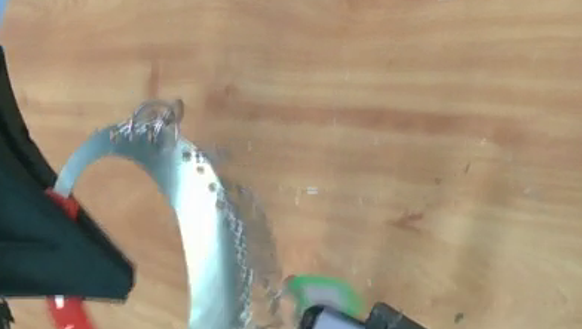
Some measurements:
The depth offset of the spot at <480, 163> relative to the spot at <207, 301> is 5 inches.
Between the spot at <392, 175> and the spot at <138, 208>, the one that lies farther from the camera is the spot at <138, 208>.
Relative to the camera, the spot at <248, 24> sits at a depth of 21 inches.
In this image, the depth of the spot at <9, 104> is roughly 10 inches.
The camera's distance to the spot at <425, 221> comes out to 15 inches.
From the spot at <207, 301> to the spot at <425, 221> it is 7 inches.
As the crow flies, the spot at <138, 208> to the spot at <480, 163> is 11 inches.
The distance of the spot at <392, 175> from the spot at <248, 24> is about 7 inches.
